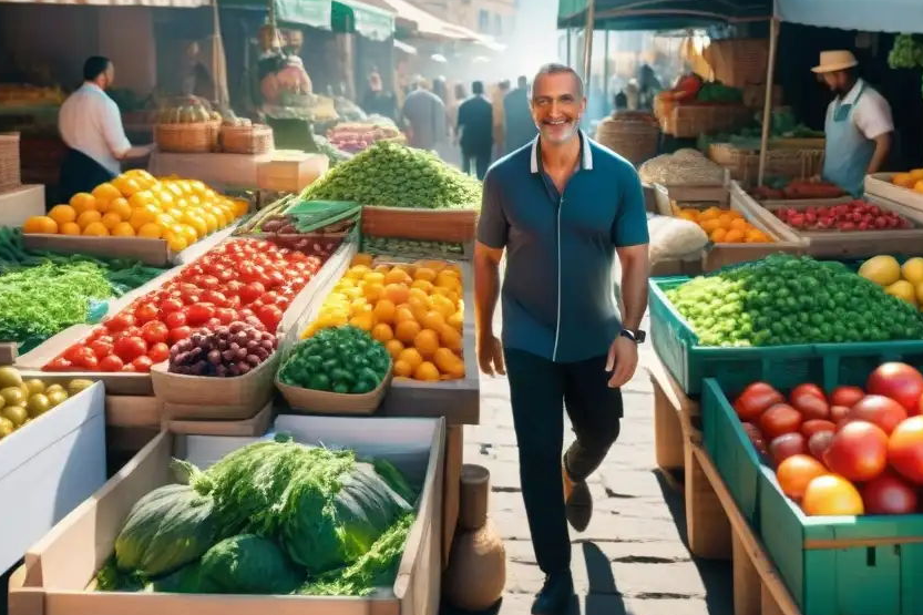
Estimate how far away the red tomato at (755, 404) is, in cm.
431.6
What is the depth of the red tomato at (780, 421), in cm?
411.3
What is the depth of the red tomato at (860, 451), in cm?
348.4
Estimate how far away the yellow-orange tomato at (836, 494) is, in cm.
335.0
